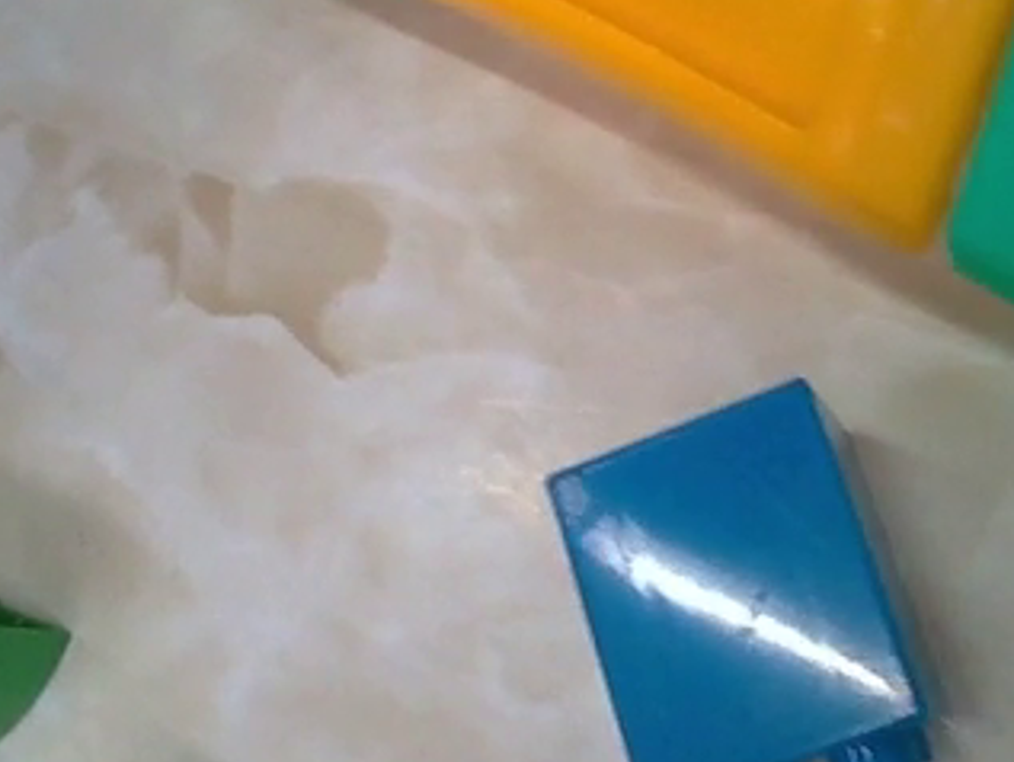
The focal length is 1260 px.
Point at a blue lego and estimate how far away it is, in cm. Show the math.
Pixel: (743, 613)
Opposite edges: (598, 662), (886, 566)
Size in the image = √((886 − 598)² + (662 − 566)²) = 304 px
Physical size ≈ 3.3 cm
Distance = focal length × physical size ÷ size in the image = 1260 × 3.3 ÷ 304 = 13.7 cm
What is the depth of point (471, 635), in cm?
17.4
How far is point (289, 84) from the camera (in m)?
0.204
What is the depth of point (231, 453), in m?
0.191
